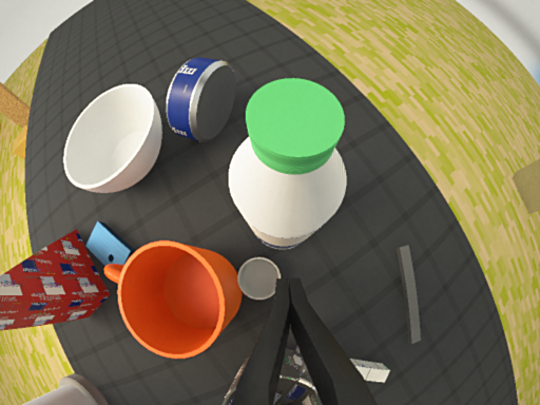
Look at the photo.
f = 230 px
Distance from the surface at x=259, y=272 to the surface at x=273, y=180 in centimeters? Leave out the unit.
14.3

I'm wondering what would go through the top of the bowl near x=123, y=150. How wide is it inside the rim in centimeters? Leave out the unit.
11.7

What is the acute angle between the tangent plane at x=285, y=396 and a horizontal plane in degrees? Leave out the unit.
0

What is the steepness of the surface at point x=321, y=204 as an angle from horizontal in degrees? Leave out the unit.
63

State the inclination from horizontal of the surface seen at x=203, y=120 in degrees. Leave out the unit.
90

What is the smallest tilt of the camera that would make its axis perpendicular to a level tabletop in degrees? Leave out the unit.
15

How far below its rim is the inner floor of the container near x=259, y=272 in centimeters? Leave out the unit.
1.8

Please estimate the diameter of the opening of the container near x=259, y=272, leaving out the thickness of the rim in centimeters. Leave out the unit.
3.4

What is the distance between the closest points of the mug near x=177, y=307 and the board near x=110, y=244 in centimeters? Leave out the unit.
1.6

